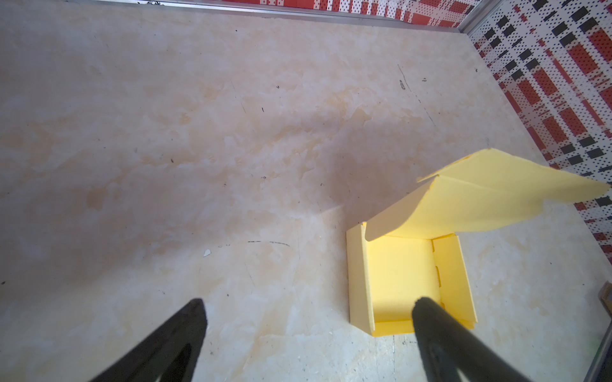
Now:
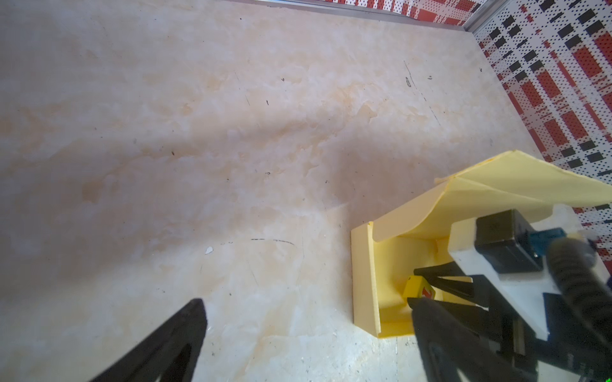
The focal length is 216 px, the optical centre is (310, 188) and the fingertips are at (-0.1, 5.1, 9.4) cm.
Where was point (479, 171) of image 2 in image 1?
[458, 169]
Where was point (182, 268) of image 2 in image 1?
[182, 270]
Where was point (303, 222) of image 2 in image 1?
[299, 224]
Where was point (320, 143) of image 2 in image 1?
[315, 147]
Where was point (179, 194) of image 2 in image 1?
[178, 200]
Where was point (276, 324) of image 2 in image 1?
[273, 324]
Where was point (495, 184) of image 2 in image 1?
[478, 181]
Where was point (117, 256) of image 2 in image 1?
[119, 259]
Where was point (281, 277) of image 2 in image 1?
[277, 278]
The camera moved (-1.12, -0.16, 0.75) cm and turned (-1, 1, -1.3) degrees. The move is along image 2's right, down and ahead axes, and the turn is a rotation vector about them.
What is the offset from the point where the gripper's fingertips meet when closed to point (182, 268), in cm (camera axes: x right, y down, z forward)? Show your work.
In image 1: (182, 270)
Lens distortion: small
Without the rotation = (182, 270) rotated by (1, -1, 1.3) degrees = (176, 264)
Shift in x = 176 - 182 = -6 px, too small to triangulate
Estimated depth ≈ 20.0 cm
Right of the camera ≈ -11.9 cm
Down from the camera ≈ 6.9 cm
From the fingertips = (right, down, depth) - fingertips = (-11.9, 6.9, 20.0) - (-0.1, 5.1, 9.4) = (-11.8, 1.8, 10.6) cm
Is that point where the fingertips would close? no
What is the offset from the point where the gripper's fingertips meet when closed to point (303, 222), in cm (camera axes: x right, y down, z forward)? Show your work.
In image 1: (299, 224)
Lens distortion: small
Without the rotation = (299, 224) rotated by (1, -1, 1.3) degrees = (294, 220)
Shift in x = 294 - 303 = -9 px, too small to triangulate
Estimated depth ≈ 25.8 cm
Right of the camera ≈ -0.8 cm
Down from the camera ≈ 3.8 cm
From the fingertips = (right, down, depth) - fingertips = (-0.8, 3.8, 25.8) - (-0.1, 5.1, 9.4) = (-0.7, -1.3, 16.4) cm
Is that point where the fingertips would close? no
